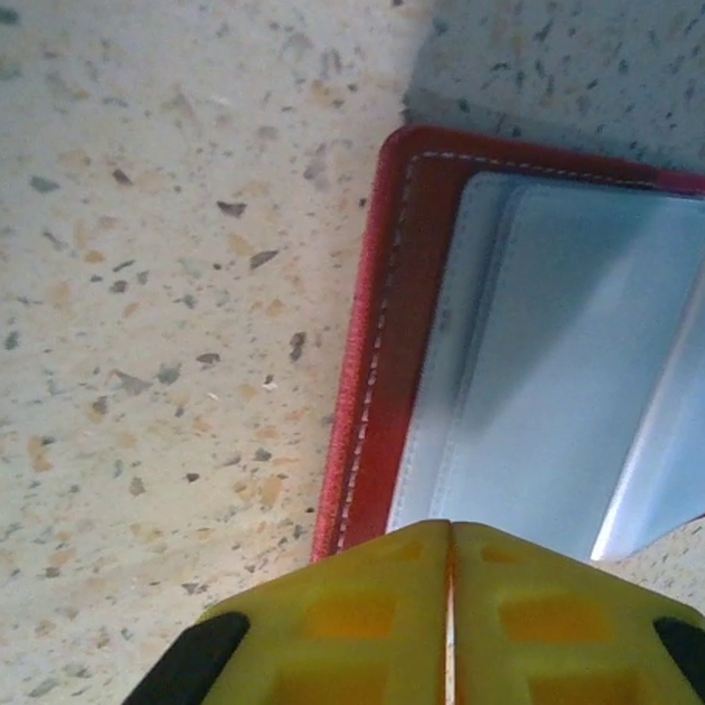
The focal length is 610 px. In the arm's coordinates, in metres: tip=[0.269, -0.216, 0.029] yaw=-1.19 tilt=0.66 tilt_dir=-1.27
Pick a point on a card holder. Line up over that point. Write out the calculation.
Card holder: at (598, 364)
Going straight down, the gripper lands at: (410, 511)
Error right in the picture ≈ 0.042 m
Error up in the picture ≈ 0.013 m
Picture right, in the arm's axes = (cos(yaw), sin(yaw)) = (cos(-1.19), sin(-1.19)) = (0.372, -0.928)
Picture up, in the arm's axes = (-sin(yaw), cos(yaw)) = (0.928, 0.372)
Move = error right × picture right + error up × picture up = 0.042 × (0.372, -0.928) + 0.013 × (0.928, 0.372) = (0.028, -0.034) m
New position = tip + move = (0.269, -0.216) + (0.028, -0.034) = (0.297, -0.250) m
Distance to move = √(0.028² + (-0.034)²) = 0.044 m
Lined up before moving (within 0.02 m)? 0.044 ≥ 0.02, so no
